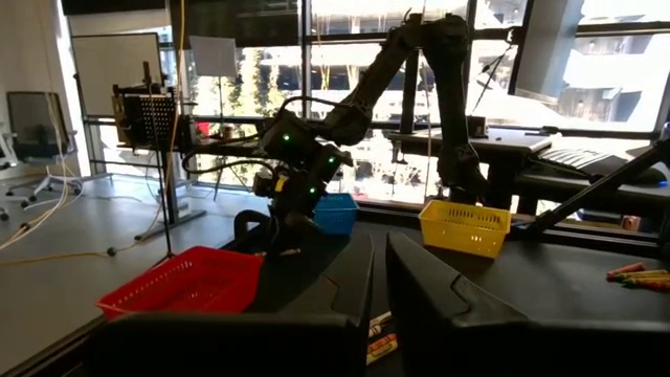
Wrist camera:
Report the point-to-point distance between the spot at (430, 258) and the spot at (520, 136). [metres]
My estimate is 1.25 metres.
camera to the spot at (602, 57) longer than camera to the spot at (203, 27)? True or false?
false
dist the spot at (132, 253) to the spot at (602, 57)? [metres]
Best guess: 3.87 metres.
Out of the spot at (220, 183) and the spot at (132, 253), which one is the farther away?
I'd go with the spot at (220, 183).
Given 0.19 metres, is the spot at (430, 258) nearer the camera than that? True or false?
true
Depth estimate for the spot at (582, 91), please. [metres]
Approximately 2.70 metres.
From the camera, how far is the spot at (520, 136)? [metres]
Looks like 1.16 metres.
